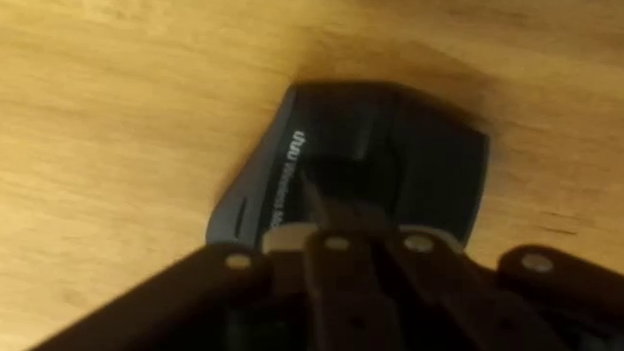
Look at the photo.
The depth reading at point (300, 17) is 6.7 in.
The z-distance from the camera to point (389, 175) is 6.9 in.
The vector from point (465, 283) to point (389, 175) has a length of 2.3 in.
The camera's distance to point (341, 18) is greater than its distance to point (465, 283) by 2.0 in.
